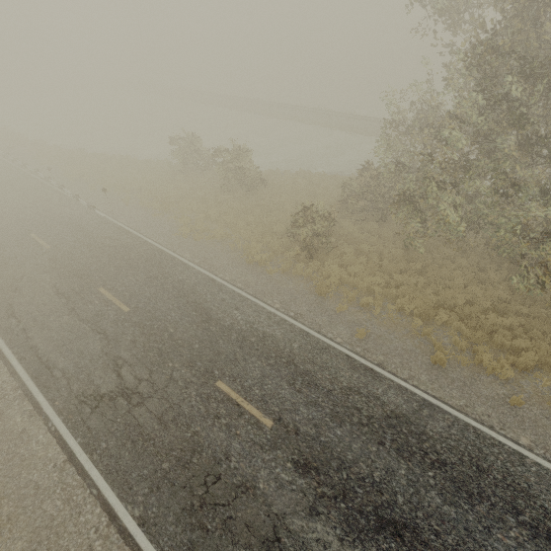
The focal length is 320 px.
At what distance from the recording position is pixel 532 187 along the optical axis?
10512 millimetres

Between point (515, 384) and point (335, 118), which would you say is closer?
point (515, 384)

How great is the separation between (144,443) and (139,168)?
78.6ft

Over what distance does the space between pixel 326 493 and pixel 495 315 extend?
8.92 meters

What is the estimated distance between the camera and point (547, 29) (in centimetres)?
878

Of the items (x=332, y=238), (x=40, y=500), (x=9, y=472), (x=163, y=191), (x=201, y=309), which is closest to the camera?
(x=40, y=500)

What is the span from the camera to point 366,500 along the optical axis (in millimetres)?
7169

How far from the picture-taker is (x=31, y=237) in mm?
17413

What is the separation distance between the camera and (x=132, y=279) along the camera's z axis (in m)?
14.2

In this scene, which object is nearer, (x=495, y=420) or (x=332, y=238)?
(x=495, y=420)

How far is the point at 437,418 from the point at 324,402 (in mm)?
3242

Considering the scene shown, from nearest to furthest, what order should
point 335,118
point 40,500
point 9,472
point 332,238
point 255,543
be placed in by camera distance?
point 255,543
point 40,500
point 9,472
point 332,238
point 335,118

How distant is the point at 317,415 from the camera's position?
8885 mm

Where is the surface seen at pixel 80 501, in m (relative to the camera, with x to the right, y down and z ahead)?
(-4.66, 5.42, 7.72)

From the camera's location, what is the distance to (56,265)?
50.2ft

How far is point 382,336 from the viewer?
11480 mm

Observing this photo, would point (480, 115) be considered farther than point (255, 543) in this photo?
Yes

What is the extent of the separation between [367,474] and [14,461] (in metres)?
9.17
